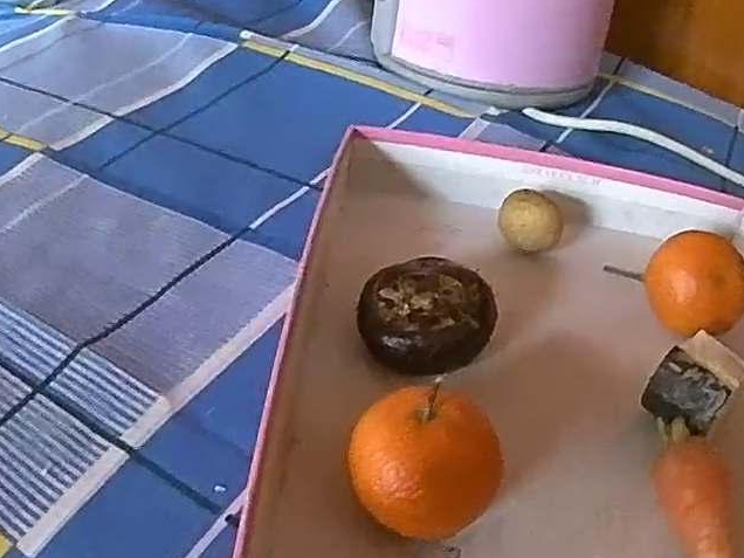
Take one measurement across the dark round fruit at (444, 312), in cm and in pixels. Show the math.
True size ≈ 4.5 cm
Edge pixels: (359, 336), (495, 298)
Size in the image = √((495 - 359)² + (336 - 298)²) = 141 px
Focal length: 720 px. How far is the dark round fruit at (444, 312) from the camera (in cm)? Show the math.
Distance = focal length × true size / size in the image = 720 × 4.5 / 141 = 23.0 cm
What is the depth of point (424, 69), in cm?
38.6
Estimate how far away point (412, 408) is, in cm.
17.5
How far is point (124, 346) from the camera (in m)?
0.223
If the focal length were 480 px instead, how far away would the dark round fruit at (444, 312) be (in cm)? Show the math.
Distance = focal length × true size / size in the image = 480 × 4.5 / 141 = 15.3 cm
